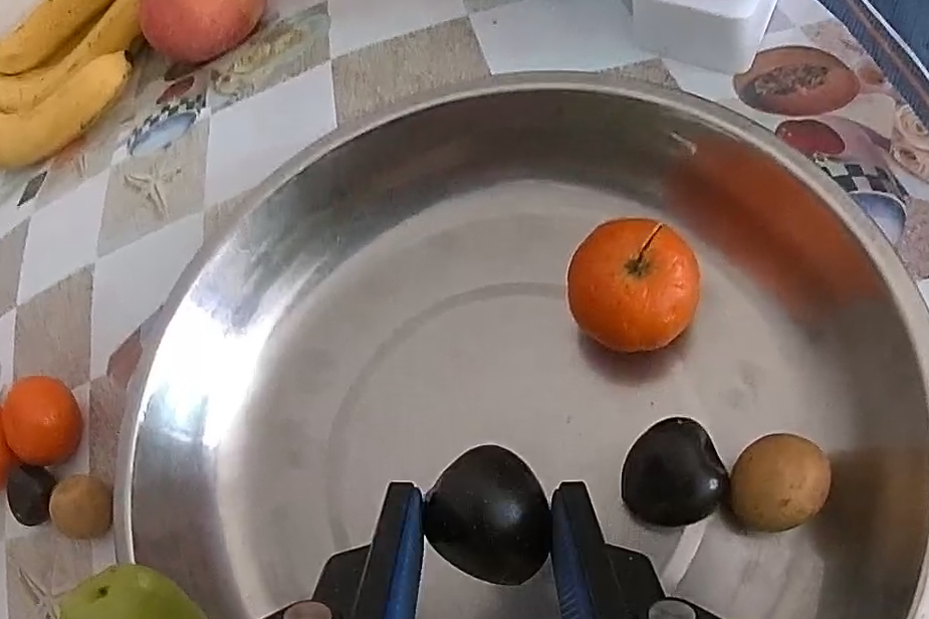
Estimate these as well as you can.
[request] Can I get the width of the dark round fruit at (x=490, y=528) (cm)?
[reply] 2.7 centimetres
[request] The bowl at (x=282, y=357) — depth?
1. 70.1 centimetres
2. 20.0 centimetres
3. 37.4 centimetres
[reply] 2
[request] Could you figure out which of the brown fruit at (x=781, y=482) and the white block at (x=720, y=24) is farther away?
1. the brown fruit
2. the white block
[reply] 2
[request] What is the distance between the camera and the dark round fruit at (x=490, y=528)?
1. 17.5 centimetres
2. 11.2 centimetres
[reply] 2
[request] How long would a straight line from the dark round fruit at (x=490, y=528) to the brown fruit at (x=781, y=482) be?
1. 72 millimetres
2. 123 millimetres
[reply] 1
